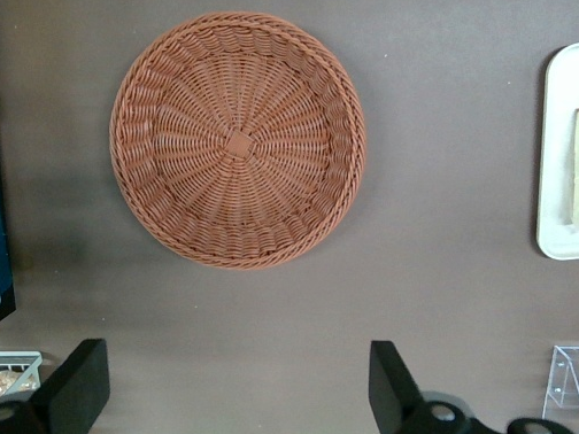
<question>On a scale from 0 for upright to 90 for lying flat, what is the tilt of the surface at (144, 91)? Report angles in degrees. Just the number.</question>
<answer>32</answer>
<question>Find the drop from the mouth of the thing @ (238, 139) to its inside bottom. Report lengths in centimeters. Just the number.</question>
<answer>4</answer>
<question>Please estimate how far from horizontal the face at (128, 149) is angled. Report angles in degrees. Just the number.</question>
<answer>56</answer>
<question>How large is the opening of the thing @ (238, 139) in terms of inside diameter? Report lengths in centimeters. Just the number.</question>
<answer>27</answer>
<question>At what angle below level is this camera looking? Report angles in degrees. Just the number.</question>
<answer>74</answer>
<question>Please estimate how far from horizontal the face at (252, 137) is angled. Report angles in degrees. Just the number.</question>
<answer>1</answer>
